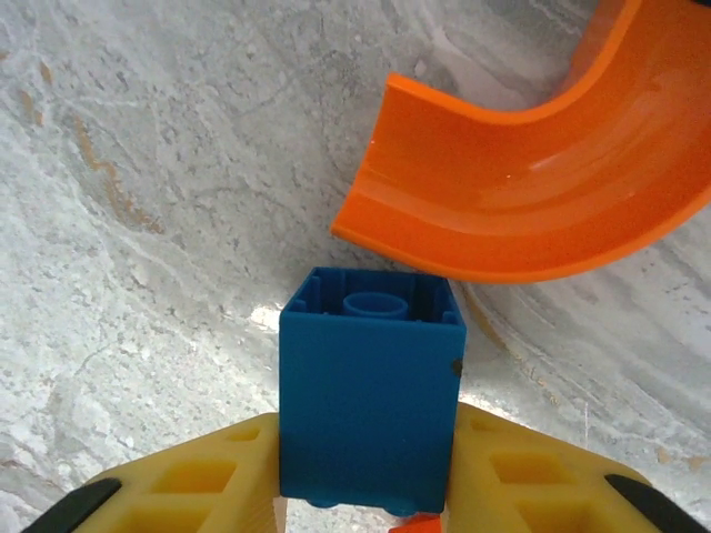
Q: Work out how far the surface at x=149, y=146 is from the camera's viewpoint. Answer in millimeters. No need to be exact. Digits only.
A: 104
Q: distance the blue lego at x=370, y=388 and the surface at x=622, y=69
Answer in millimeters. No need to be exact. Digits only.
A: 71
